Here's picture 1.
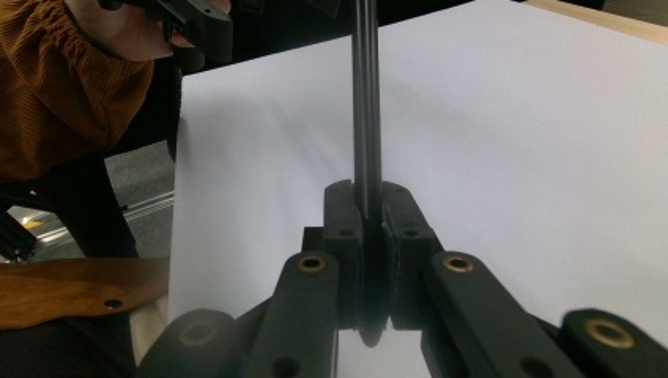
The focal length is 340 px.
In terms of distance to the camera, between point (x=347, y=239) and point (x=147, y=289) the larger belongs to point (x=147, y=289).
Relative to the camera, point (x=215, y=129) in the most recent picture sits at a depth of 360 mm.
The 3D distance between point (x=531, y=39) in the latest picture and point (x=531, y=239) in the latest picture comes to 307 mm.
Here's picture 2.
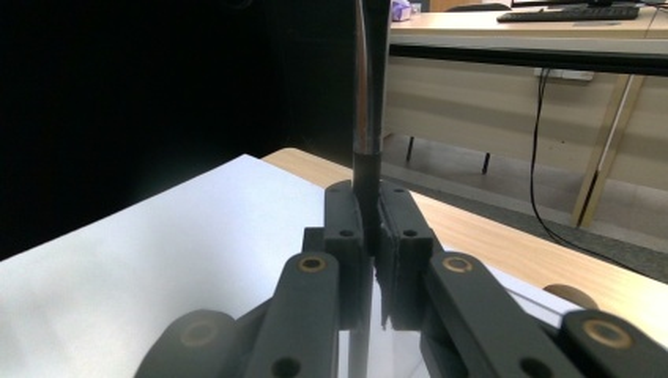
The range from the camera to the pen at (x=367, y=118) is 84 mm.
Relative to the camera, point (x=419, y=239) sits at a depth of 75 mm.
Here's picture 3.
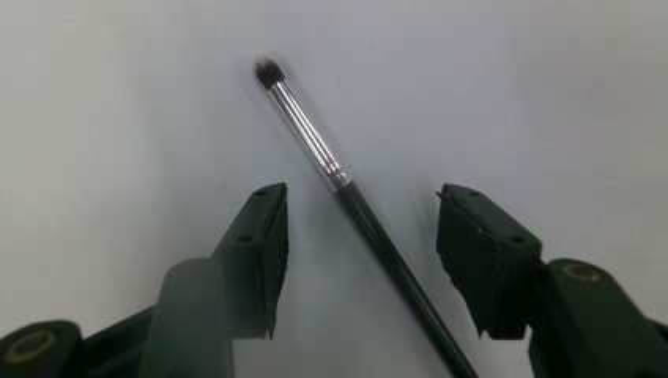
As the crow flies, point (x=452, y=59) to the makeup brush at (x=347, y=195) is 58 mm.
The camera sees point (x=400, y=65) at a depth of 116 mm.
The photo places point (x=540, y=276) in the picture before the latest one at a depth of 369 mm.
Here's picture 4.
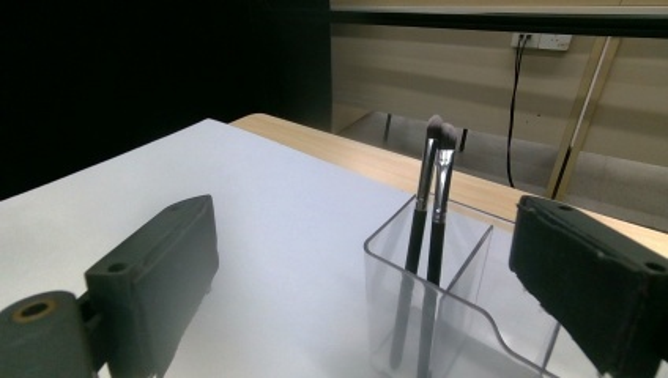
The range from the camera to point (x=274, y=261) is 299 mm.
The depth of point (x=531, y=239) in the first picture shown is 205 mm.
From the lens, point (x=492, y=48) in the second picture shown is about 911 mm away.
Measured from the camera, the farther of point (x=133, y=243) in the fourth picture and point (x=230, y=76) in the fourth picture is point (x=230, y=76) in the fourth picture.
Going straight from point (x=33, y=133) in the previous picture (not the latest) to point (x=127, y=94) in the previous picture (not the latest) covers 37 mm.
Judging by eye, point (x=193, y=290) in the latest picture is 76 mm from the camera.
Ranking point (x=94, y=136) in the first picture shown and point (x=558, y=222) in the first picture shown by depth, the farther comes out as point (x=94, y=136) in the first picture shown.
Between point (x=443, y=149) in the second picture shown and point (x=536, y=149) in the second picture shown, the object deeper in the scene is point (x=443, y=149) in the second picture shown.
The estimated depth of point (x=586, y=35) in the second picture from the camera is 989 mm.
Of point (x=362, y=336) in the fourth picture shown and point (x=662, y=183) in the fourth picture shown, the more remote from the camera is point (x=662, y=183) in the fourth picture shown.
